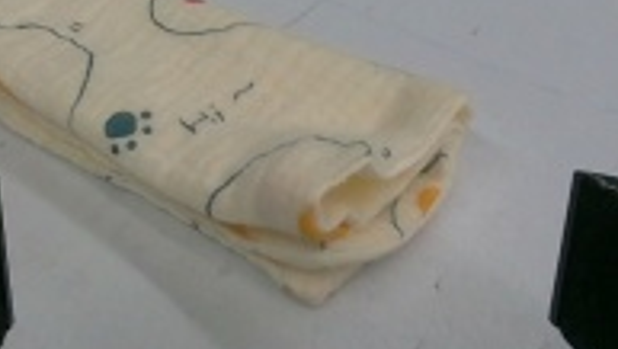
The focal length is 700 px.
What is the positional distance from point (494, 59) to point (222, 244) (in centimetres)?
10.9

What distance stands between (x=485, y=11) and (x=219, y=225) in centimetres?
12.7

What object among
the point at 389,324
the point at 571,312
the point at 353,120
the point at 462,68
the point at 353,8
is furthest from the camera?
the point at 353,8

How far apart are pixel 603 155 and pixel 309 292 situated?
0.094 meters

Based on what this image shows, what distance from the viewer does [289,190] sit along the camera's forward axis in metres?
0.163

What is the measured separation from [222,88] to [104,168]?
0.044 meters

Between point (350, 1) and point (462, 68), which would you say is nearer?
point (462, 68)

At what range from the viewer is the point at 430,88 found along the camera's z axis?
0.648 ft

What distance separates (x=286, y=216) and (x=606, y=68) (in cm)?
12.4

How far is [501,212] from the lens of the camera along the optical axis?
198 mm

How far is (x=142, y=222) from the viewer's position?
20.2cm

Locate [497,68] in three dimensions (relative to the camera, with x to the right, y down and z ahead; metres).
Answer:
(0.059, -0.034, 0.233)

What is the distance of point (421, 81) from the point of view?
201 mm

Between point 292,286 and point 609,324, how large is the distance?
96mm

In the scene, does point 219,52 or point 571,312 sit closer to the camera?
point 571,312

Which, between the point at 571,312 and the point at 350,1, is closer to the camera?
the point at 571,312

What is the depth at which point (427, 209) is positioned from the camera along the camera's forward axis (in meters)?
0.191

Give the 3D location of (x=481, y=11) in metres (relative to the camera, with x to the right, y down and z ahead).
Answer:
(0.058, -0.056, 0.252)

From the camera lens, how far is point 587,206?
98 millimetres

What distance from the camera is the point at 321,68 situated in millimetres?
210

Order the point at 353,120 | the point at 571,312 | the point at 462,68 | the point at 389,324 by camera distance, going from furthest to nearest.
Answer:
the point at 462,68
the point at 353,120
the point at 389,324
the point at 571,312

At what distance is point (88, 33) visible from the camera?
22.4 centimetres

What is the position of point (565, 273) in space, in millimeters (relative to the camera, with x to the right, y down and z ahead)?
(35, 14, 103)
